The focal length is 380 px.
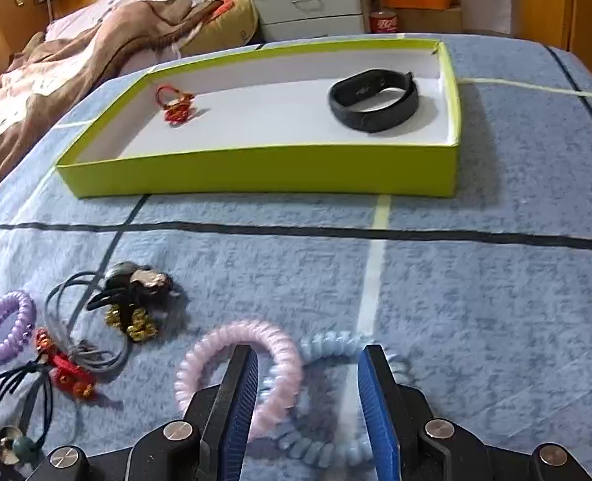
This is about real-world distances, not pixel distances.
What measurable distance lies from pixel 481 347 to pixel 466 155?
120mm

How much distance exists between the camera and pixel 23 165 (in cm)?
35.6

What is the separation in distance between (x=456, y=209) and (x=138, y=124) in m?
0.284

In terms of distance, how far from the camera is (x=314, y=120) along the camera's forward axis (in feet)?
0.842

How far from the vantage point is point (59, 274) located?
212 mm

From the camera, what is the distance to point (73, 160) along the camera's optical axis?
10.44 inches

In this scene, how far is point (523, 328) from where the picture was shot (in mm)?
129

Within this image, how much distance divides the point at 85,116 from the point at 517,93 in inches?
17.61

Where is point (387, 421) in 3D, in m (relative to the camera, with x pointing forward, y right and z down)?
(0.078, 0.021, 0.041)

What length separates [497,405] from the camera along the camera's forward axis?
0.372 feet

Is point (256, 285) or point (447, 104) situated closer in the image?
point (256, 285)

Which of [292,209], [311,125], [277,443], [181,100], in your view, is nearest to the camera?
[277,443]

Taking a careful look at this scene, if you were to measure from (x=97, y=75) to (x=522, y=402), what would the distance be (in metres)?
0.888

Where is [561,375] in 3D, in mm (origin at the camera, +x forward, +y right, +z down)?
(112, 99, 49)

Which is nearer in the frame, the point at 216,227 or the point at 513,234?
the point at 513,234

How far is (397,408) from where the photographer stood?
0.271 ft

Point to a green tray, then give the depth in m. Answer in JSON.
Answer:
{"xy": [283, 166], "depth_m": 0.197}

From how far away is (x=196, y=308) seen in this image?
0.172 m

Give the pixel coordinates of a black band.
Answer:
(376, 100)
